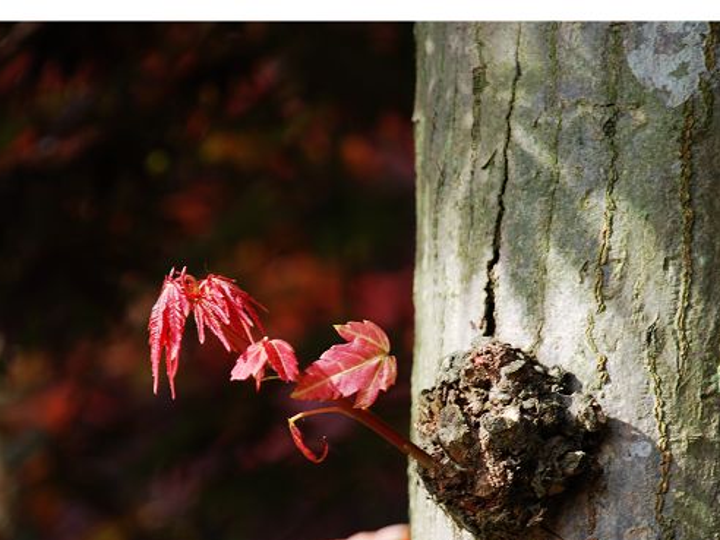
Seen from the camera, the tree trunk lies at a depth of 0.482 m.
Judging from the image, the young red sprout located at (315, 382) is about 0.102 m long.
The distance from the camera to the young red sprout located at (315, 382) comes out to 0.484 m.
